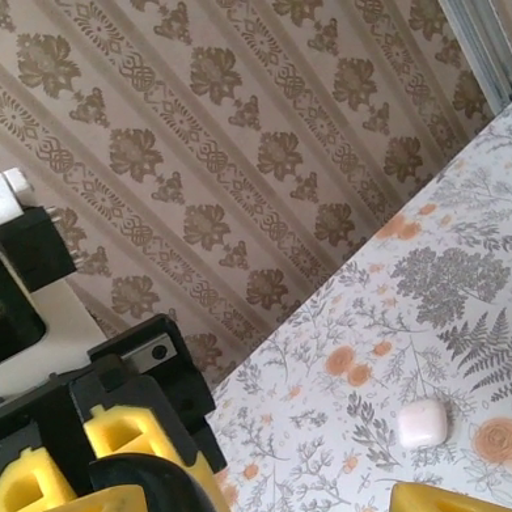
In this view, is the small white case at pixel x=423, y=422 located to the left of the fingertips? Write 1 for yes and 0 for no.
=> 0
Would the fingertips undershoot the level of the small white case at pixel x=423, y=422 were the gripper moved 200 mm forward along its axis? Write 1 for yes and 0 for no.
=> 1
